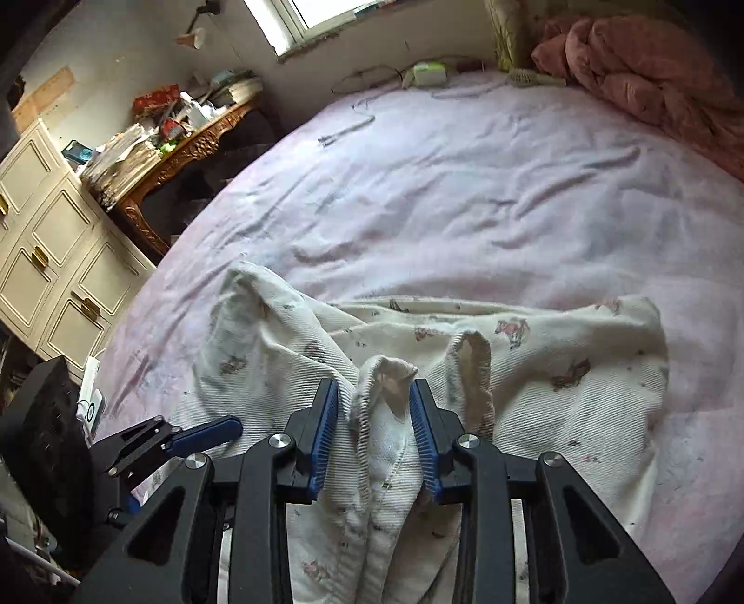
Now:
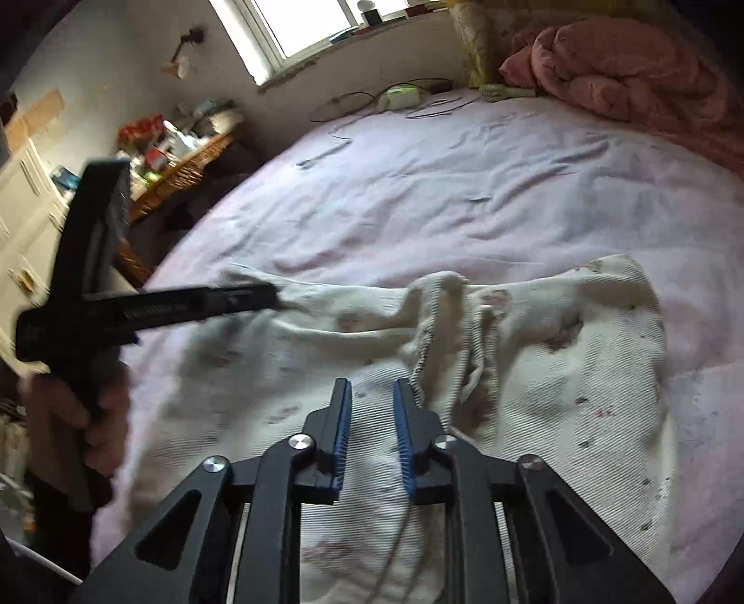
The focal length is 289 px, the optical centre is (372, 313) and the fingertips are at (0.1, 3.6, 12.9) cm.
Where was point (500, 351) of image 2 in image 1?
[505, 384]
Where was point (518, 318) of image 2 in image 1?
[531, 353]
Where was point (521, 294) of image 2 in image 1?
[539, 328]
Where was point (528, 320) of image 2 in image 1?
[540, 356]
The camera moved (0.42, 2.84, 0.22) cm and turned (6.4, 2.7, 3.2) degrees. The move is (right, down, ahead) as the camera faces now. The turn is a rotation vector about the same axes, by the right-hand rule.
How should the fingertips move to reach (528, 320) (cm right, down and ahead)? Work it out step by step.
Same point in image 1: (540, 356)
Lens distortion: too large to triangulate
Depth ≈ 11.9 cm
Right of the camera ≈ 7.2 cm
Down from the camera ≈ 0.3 cm
Offset = (right, down, depth) - fingertips = (7.2, 0.3, 11.9) - (0.1, 3.6, 12.9) = (7.1, -3.3, -1.0) cm
Would the fingertips close on that exact spot? no
